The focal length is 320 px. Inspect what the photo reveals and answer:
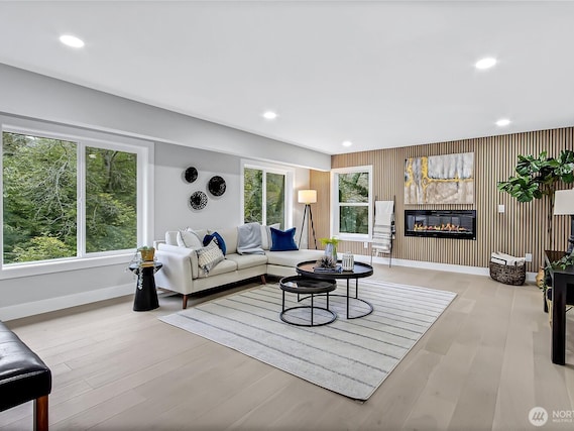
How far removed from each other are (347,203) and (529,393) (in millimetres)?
5693

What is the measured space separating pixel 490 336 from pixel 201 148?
441 centimetres

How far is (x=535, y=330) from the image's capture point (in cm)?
308

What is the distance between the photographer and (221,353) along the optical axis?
2.70m

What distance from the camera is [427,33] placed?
230 centimetres

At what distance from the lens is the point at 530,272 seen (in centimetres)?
517

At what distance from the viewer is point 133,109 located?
3927 millimetres

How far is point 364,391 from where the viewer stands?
82.4 inches

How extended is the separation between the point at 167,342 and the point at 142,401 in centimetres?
88

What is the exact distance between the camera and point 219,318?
352 cm

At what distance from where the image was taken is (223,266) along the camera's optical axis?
4.37 metres

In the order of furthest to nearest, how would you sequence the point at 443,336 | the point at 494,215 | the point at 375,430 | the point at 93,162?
the point at 494,215 → the point at 93,162 → the point at 443,336 → the point at 375,430

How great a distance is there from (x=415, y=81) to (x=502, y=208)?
352 centimetres

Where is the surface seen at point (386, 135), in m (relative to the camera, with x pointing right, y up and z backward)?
(1.73, 1.38, -5.54)

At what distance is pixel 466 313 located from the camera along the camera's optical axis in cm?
361

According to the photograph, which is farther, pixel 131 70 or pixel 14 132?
pixel 14 132

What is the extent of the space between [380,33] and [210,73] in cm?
161

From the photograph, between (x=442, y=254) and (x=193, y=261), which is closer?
(x=193, y=261)

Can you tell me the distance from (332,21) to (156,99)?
98.3 inches

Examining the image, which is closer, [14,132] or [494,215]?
[14,132]

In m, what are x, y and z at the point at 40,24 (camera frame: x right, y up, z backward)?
(-1.72, 1.34, -2.33)

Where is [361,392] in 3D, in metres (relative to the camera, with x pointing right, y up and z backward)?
(0.49, -1.15, -2.08)

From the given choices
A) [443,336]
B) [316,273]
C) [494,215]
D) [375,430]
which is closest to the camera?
[375,430]
